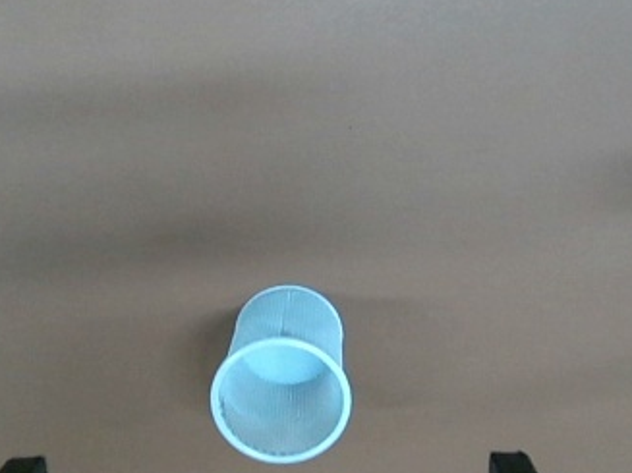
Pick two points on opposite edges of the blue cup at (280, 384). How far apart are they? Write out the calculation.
Physical span ~ 12.6 cm
Edges: (280, 286), (280, 464)
Apparent span = 464 - 286 = 178 px
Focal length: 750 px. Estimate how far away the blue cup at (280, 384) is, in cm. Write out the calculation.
Distance from the camera = focal length * physical span / apparent span = 750 * 12.6 / 178 = 53.1 cm
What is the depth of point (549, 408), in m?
0.585
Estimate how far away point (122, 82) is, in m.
0.519
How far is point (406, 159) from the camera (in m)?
0.534
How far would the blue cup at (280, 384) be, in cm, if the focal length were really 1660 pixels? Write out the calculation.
Distance from the camera = focal length * physical span / apparent span = 1660 * 12.6 / 178 = 117.5 cm
